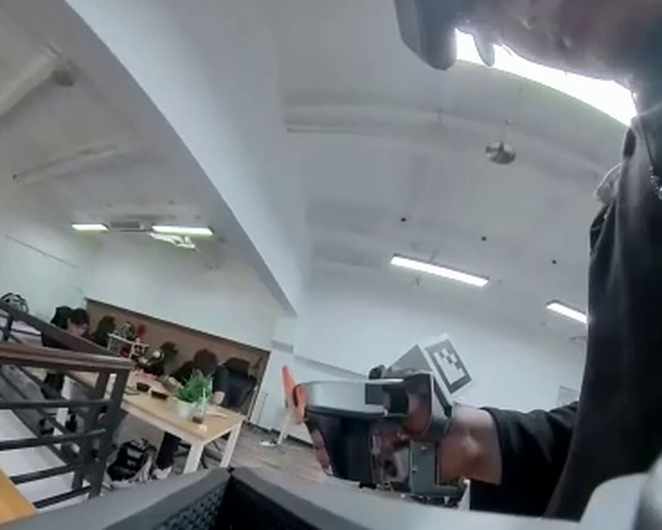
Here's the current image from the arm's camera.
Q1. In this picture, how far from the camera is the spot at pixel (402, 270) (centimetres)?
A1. 416.2 cm

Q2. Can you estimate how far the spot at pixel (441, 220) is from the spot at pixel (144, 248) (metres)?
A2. 5.063 m

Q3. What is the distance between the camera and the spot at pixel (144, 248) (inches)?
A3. 184.0 in

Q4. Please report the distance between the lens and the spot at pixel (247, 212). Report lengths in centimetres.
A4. 185.5 cm

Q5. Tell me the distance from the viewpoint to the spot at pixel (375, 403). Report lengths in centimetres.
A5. 22.7 cm

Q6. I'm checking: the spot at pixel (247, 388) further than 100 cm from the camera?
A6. yes

